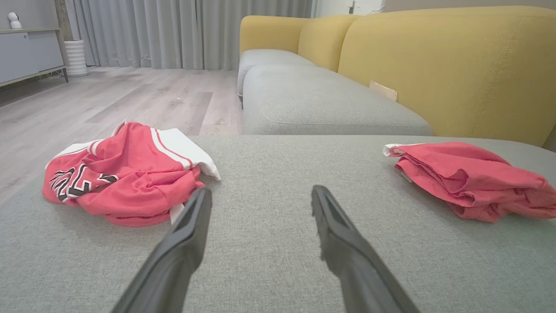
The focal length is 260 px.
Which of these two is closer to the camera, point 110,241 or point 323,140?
point 110,241

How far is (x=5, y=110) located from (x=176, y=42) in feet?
7.556

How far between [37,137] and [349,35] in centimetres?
188.2

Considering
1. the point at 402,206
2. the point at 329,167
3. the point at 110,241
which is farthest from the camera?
the point at 329,167

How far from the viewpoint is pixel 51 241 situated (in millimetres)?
236

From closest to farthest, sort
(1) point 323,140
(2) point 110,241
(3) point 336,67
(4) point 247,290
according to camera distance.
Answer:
(4) point 247,290 → (2) point 110,241 → (1) point 323,140 → (3) point 336,67

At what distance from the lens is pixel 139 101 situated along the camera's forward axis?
2.028m

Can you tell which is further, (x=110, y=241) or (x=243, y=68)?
(x=243, y=68)

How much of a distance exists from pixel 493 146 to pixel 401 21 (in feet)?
2.600

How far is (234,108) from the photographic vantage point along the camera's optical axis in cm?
202.2

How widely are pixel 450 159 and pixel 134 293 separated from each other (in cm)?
37.6

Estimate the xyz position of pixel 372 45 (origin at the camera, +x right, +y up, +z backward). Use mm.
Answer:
(467, 549, -1334)

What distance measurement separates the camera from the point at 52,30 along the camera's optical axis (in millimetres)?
2227

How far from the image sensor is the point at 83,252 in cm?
22.7

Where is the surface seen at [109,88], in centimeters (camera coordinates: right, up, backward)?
(-162.3, 66.2, -238.1)

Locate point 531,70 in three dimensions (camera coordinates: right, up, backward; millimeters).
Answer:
(659, 225, -692)

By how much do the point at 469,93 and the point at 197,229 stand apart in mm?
919

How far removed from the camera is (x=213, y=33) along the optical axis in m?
3.566

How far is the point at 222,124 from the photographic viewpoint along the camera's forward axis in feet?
5.541

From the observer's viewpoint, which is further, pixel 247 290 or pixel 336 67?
pixel 336 67

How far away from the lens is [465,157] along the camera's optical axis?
352mm

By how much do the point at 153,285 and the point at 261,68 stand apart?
4.969ft

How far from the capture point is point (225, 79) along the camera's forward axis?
121.55 inches
